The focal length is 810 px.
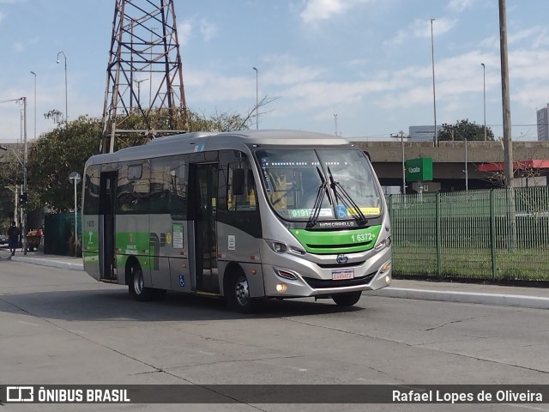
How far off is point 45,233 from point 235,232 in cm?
3503

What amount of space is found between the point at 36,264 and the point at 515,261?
2604 centimetres

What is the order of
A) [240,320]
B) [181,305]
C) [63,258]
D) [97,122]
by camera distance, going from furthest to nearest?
[97,122] > [63,258] > [181,305] > [240,320]

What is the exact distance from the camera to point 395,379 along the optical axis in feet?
28.8

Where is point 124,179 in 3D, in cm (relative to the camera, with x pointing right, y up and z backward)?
(-344, 60, -1864)

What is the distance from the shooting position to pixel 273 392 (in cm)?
835

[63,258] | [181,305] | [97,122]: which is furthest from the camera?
[97,122]

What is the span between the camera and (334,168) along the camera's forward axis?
1449 cm

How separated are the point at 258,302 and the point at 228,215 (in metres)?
1.67

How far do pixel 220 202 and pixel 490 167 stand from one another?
41621 mm

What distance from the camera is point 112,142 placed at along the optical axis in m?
35.8

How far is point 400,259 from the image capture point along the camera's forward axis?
2153 cm

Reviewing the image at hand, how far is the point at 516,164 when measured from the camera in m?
47.7

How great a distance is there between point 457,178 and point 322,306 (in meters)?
49.1

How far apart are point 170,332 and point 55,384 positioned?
3987 millimetres

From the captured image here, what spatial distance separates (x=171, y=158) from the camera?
16.6 meters

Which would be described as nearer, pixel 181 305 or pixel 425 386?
pixel 425 386

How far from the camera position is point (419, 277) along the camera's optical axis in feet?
68.0

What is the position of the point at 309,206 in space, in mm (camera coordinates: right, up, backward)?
(596, -7, -13930)

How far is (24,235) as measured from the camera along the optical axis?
46.1 m

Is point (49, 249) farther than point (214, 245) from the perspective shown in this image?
Yes

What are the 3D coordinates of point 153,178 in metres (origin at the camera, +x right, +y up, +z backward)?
(-2.56, 0.57, -17.25)

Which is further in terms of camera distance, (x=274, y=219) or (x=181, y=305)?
(x=181, y=305)
